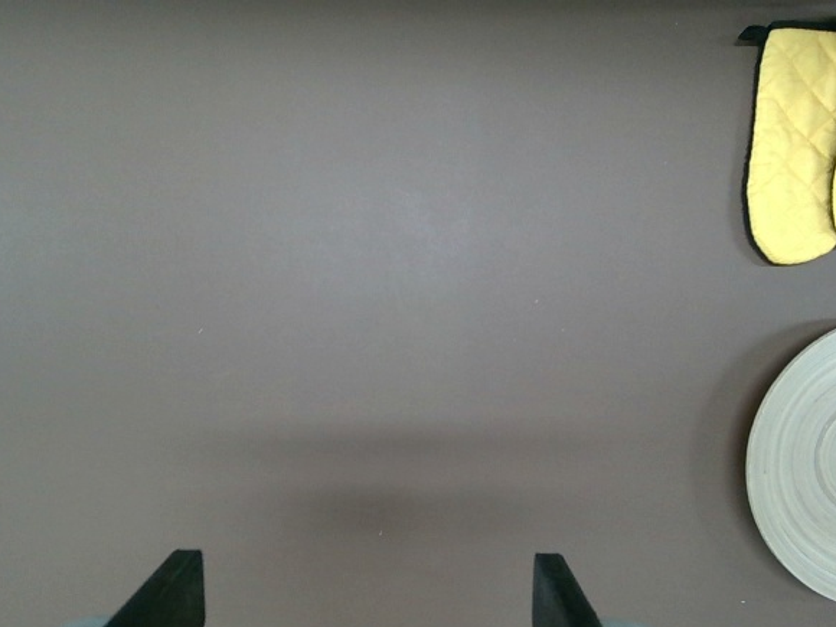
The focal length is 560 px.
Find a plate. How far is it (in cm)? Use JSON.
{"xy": [803, 469], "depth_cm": 55.1}
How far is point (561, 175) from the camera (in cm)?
55.2
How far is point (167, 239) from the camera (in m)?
0.559
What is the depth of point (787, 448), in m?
0.545
